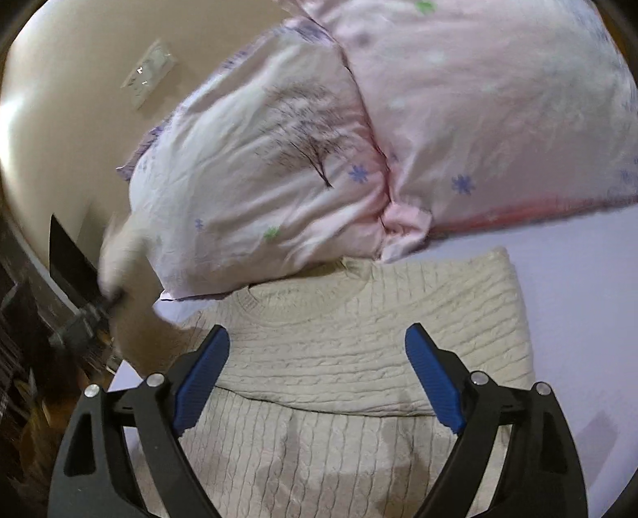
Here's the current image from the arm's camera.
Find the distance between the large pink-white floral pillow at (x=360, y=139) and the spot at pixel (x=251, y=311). 247 mm.
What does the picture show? A two-jawed gripper with blue pads is over a cream cable-knit sweater, with two pale pink and white patterned pillows behind it.
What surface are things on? They are on what looks like a bed with a pale lavender sheet.
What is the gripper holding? Nothing; its jaws are open.
